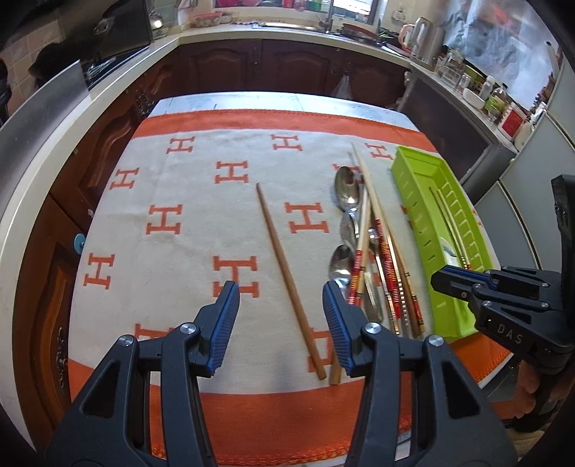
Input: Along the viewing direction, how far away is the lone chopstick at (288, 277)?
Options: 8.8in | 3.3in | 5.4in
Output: 8.8in
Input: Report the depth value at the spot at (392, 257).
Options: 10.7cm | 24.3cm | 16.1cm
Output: 24.3cm
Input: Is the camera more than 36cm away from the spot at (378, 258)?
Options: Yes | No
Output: No
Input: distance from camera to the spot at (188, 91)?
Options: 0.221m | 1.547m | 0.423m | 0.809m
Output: 0.809m
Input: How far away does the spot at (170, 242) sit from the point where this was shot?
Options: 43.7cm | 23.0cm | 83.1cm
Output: 23.0cm
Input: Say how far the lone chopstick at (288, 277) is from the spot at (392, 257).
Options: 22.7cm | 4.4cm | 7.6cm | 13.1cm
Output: 13.1cm
